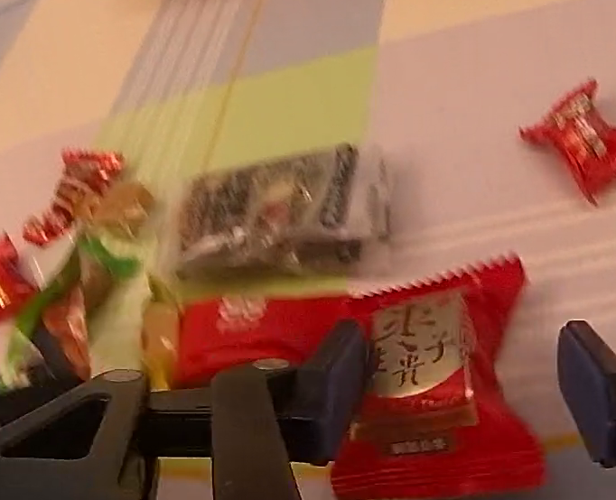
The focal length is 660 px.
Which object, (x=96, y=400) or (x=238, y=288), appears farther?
(x=238, y=288)

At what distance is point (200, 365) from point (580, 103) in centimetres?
14.0

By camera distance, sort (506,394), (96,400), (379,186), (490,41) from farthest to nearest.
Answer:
(490,41) → (379,186) → (506,394) → (96,400)

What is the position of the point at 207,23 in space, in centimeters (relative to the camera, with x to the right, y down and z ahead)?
(-5.7, -11.8, 34.4)

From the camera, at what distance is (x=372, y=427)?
0.439ft

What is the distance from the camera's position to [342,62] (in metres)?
0.280

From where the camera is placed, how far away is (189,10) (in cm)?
36.2

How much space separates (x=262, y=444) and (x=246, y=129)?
0.217m

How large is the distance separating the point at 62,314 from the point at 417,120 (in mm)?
142

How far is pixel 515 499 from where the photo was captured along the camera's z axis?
154 mm

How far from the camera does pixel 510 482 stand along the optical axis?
0.409 ft

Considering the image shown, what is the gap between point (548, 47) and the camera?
23.5cm

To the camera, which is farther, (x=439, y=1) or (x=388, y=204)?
(x=439, y=1)

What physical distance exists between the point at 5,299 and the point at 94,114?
0.118m

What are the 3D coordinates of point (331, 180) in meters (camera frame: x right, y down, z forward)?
(0.007, -0.022, 0.217)

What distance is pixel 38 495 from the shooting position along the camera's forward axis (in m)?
0.067

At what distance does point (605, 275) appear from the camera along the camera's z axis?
0.180 metres

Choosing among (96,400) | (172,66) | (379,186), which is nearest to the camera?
(96,400)

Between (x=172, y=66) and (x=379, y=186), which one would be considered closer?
(x=379, y=186)

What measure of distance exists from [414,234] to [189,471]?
10.7cm

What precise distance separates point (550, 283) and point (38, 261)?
0.226m

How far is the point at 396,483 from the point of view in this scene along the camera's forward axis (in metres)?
0.133

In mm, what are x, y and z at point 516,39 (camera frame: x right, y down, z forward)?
(79, -82, 244)
